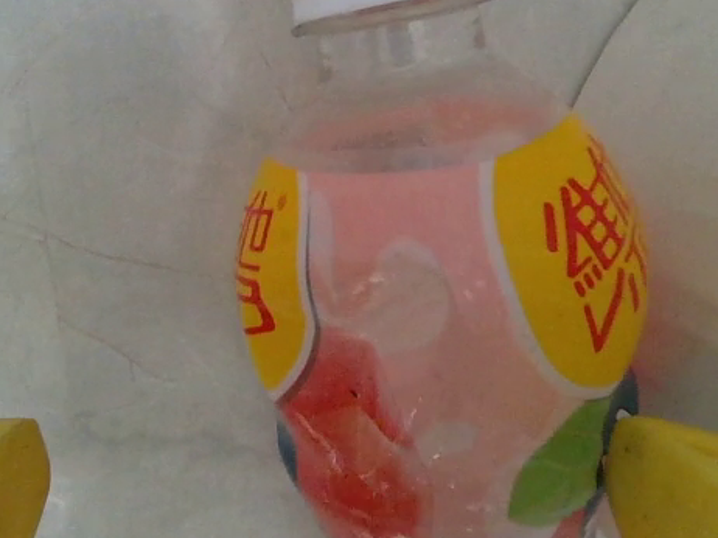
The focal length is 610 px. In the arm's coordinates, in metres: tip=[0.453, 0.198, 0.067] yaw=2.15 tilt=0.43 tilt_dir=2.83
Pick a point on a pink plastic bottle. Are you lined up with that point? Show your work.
Pink plastic bottle: at (448, 359)
Spot straight below the gripper: (325, 451)
Offset right in the image ~ 0.013 m
Offset up in the image ~ 0.018 m
Image right, in the arm's axes = (cos(yaw), sin(yaw)) = (cos(2.15), sin(2.15)) = (-0.547, 0.837)
Image up, in the arm's axes = (-sin(yaw), cos(yaw)) = (-0.837, -0.547)
Move = offset right * image right + offset up * image up = 0.013 * (-0.547, 0.837) + 0.018 * (-0.837, -0.547) = (-0.022, 0.001) m
Goal = tip + move = (0.453, 0.198) + (-0.022, 0.001) = (0.431, 0.199) m
Distance to move = sqrt((-0.022)**2 + 0.001**2) = 0.022 m
Lined up (within 0.02 m)? 0.022 >= 0.02, so no
